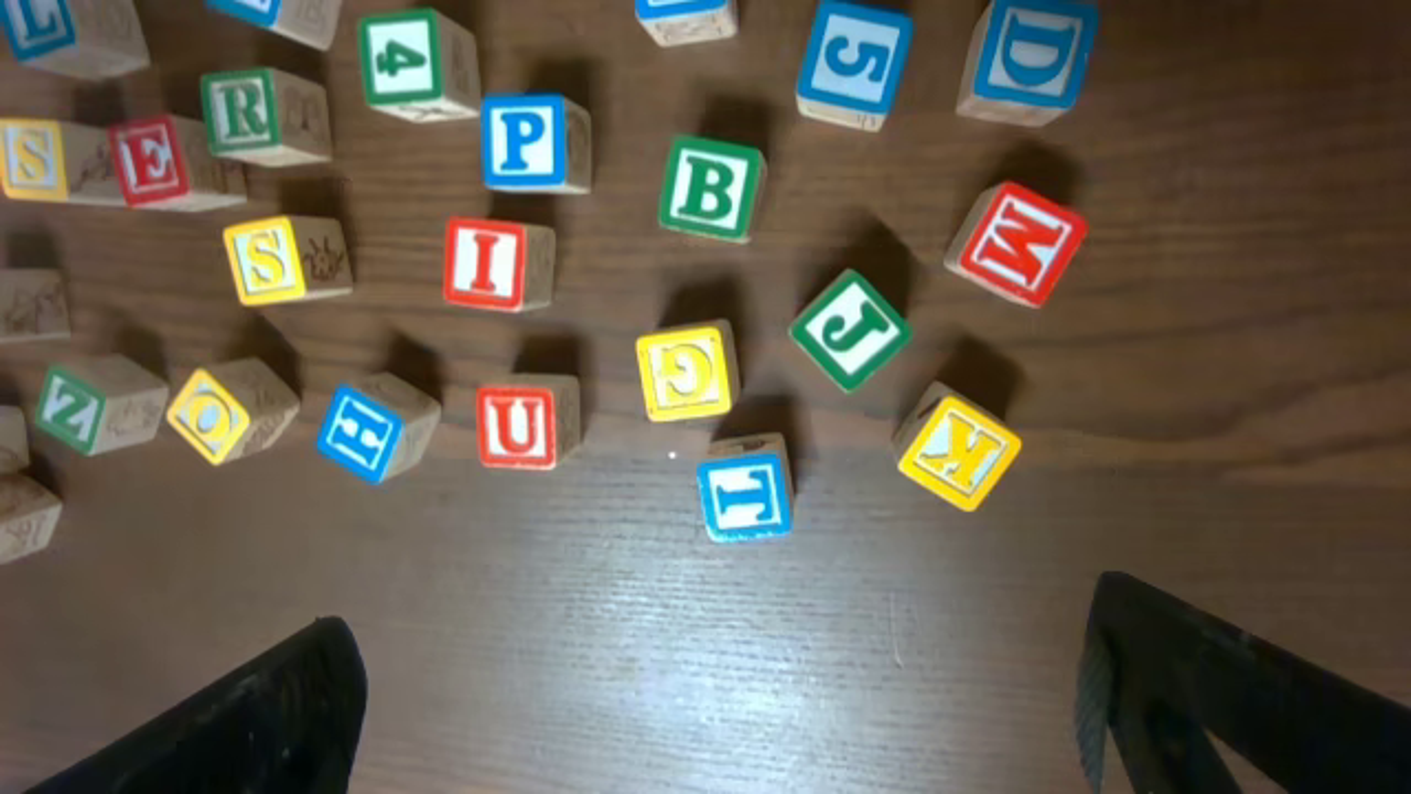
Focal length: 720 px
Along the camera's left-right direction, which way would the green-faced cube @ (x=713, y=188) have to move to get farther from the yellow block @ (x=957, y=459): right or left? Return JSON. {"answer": "left"}
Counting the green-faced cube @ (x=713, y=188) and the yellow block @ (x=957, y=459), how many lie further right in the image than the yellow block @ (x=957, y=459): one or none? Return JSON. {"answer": "none"}
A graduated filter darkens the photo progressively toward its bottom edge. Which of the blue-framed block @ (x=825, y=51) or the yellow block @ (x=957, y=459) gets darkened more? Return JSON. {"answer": "the yellow block"}
